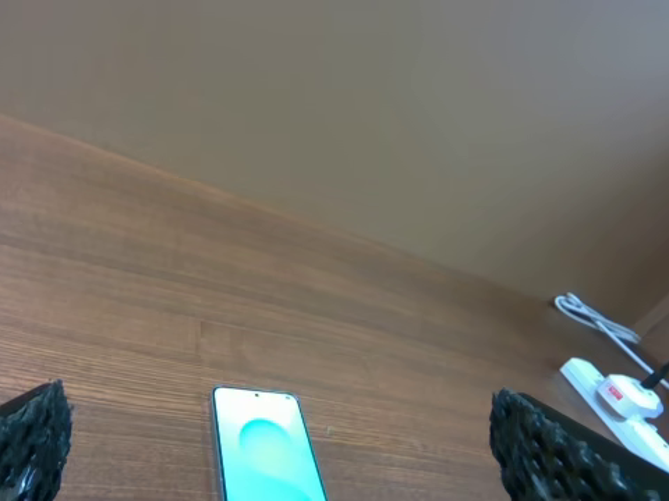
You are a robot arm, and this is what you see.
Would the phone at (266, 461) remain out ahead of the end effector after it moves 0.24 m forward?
Nope.
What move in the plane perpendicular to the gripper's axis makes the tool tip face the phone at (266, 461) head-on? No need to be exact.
Left 0.02 m, down 0.18 m.
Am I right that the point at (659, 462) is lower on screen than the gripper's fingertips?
Yep.
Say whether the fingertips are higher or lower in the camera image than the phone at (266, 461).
Higher.
